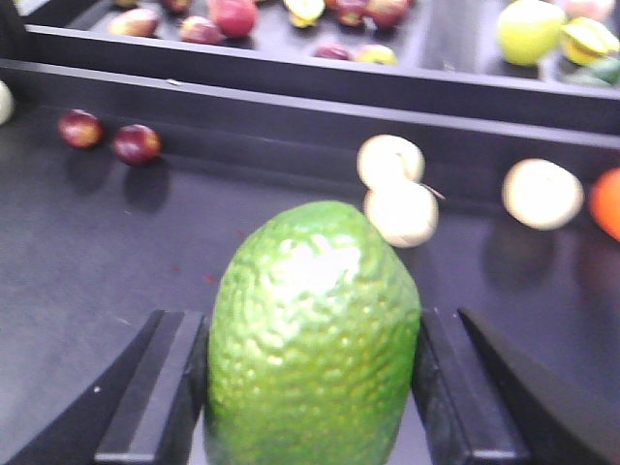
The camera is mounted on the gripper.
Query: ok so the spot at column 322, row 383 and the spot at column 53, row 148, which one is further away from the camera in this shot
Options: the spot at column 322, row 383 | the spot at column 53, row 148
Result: the spot at column 53, row 148
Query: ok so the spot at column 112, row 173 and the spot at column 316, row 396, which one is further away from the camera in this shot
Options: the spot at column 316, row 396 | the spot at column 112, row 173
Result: the spot at column 112, row 173
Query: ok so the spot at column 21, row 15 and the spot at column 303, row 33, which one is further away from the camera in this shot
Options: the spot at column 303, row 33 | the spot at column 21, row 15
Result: the spot at column 303, row 33
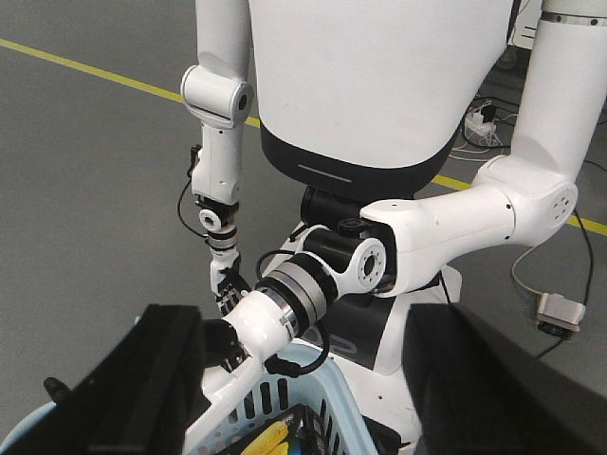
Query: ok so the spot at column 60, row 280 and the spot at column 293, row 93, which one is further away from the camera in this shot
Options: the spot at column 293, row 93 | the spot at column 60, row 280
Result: the spot at column 60, row 280
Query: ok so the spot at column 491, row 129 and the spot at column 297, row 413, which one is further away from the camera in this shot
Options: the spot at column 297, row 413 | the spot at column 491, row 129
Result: the spot at column 491, row 129
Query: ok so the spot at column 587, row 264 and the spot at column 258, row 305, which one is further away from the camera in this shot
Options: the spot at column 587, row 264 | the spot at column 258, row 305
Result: the spot at column 587, row 264
